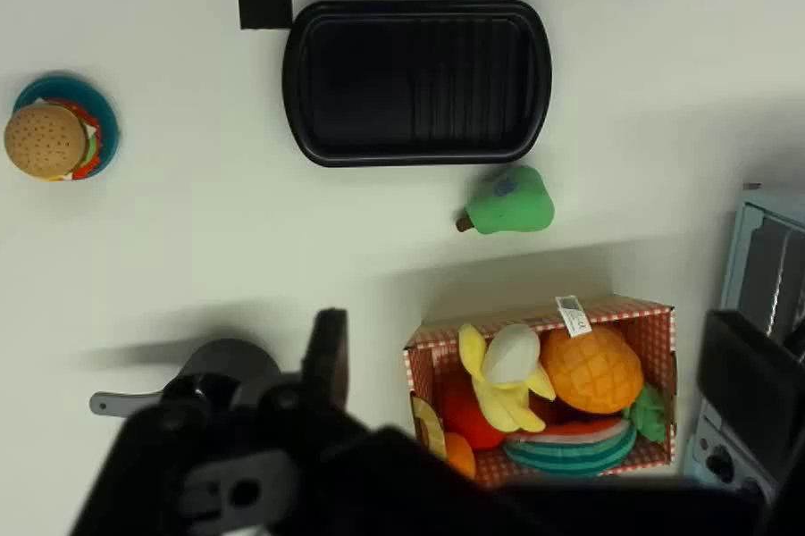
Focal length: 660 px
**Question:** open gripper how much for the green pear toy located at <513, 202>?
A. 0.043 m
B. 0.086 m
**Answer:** B

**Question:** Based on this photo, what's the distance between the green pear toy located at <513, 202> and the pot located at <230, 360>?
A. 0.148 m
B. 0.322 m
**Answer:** B

